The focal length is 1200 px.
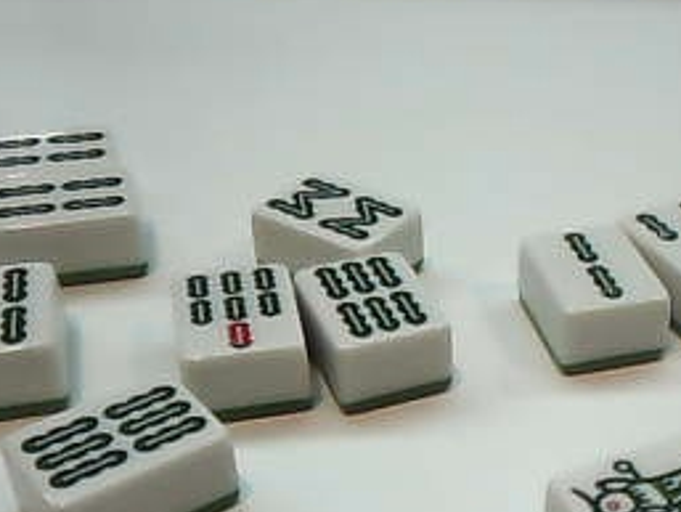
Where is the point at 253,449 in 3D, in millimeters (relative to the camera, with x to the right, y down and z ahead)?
(-23, 50, 316)

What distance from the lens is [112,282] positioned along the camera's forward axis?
1.285 feet

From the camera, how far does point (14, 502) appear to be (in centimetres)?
30.6

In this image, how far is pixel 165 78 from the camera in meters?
0.527

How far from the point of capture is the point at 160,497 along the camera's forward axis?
11.20 inches

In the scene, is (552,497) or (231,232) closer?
(552,497)

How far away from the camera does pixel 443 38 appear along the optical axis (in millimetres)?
555

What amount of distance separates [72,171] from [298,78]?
140 mm

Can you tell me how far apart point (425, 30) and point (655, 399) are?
28.4cm

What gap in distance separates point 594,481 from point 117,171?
206 mm

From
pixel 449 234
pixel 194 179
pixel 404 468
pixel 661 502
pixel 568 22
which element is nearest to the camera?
pixel 661 502

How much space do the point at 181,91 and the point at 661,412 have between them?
0.887ft

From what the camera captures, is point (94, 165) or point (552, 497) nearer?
point (552, 497)

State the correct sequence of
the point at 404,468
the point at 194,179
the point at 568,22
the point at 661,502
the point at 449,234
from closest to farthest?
1. the point at 661,502
2. the point at 404,468
3. the point at 449,234
4. the point at 194,179
5. the point at 568,22

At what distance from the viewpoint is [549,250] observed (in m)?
0.352

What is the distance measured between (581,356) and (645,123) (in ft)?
0.560

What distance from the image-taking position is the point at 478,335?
1.162 feet

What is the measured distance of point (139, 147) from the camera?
47.3 cm

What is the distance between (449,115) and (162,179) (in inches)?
4.50

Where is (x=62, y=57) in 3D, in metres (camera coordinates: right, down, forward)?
(-0.115, -0.082, 0.551)

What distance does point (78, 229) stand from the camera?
1.255 feet

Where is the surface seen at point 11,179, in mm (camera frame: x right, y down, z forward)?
(-101, -22, 404)

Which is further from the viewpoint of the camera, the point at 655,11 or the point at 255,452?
the point at 655,11
